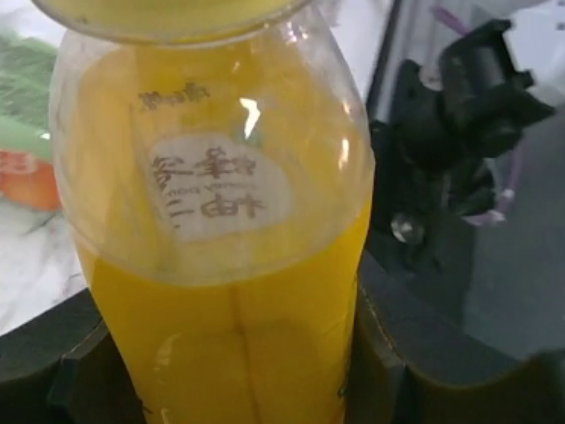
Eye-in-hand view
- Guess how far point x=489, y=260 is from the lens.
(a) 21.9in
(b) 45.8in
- a
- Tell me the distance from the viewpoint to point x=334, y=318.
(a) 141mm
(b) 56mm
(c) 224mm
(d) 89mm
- d
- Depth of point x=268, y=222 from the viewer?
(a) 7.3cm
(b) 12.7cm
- a
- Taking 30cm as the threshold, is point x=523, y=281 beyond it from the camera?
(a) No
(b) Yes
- b
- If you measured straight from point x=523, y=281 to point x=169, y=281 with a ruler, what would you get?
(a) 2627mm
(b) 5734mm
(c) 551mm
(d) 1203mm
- c
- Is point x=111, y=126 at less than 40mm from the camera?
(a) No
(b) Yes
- a
